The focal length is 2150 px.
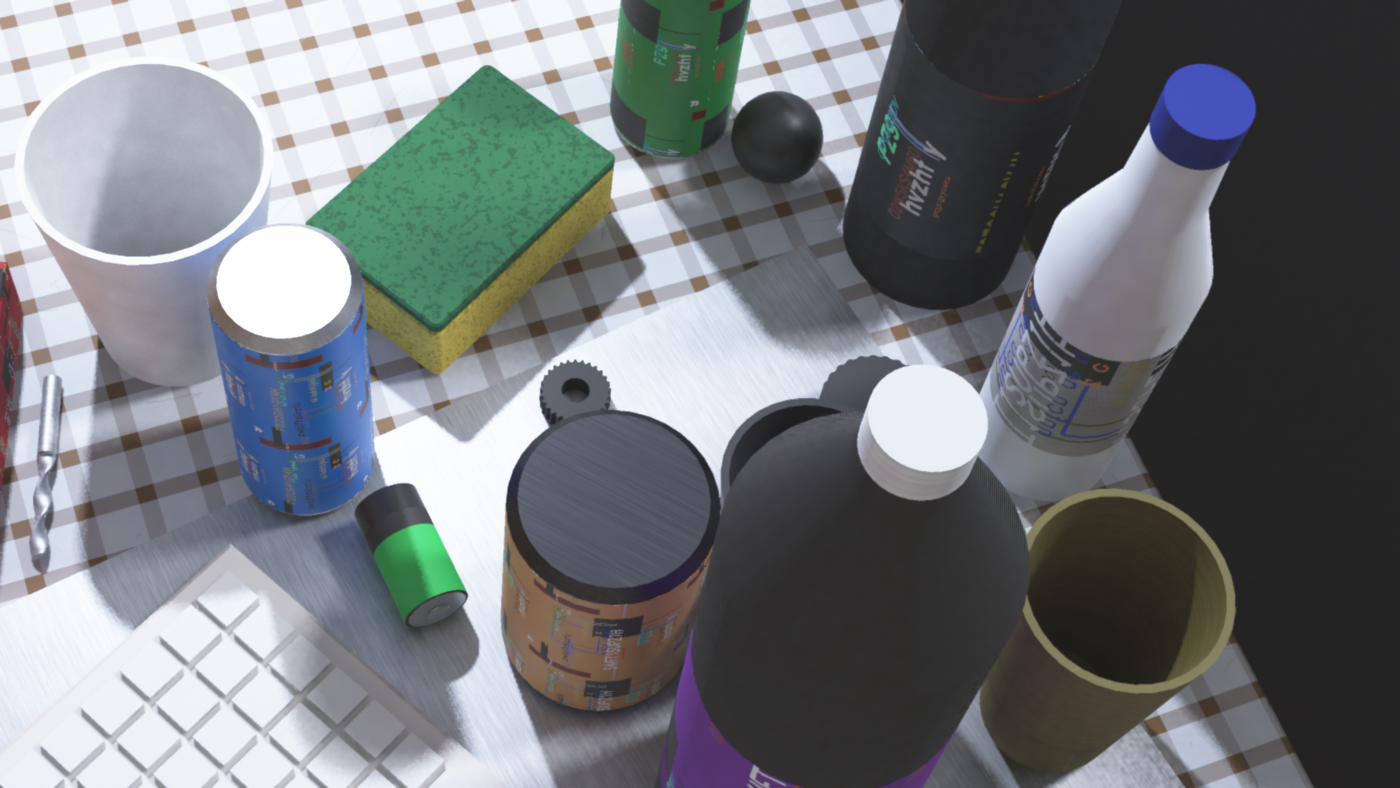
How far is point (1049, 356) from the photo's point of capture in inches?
31.24

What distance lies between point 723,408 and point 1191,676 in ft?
0.79

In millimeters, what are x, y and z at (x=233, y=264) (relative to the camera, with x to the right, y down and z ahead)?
(-160, -44, 738)

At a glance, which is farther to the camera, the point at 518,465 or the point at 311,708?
the point at 311,708

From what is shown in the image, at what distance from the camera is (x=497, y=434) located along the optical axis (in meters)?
0.87

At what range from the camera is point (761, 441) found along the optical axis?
784 mm

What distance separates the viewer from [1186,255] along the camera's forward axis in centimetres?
73.9

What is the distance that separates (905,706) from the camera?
584 millimetres

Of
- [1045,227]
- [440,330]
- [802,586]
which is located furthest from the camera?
[1045,227]

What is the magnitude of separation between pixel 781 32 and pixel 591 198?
0.15 m

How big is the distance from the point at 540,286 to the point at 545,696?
184 millimetres

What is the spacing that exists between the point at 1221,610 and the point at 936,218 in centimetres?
20.6

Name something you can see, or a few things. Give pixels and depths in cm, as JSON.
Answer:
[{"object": "cup", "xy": [1110, 620], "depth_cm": 81.3}, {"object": "battery", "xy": [410, 555], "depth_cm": 81.0}]

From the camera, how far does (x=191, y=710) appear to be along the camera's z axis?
782 mm

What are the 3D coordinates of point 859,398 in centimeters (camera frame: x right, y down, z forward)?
(6.4, 0.2, 86.5)

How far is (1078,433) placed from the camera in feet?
2.71

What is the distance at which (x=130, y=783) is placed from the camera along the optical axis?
0.77m

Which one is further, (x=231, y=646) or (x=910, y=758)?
(x=231, y=646)
